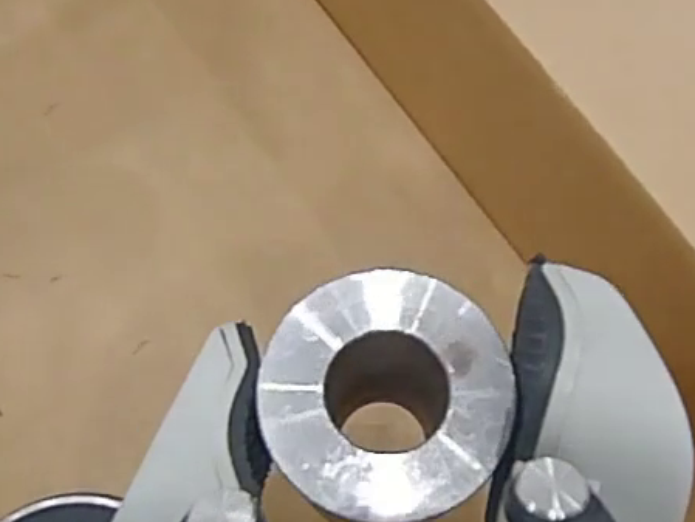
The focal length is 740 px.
Does the small shiny silver cylinder located at (384, 332) fit in 2 cm of space side to side?
no
What's the distance from my viewpoint to the small shiny silver cylinder located at (384, 332)?
It's 11.4 cm away.
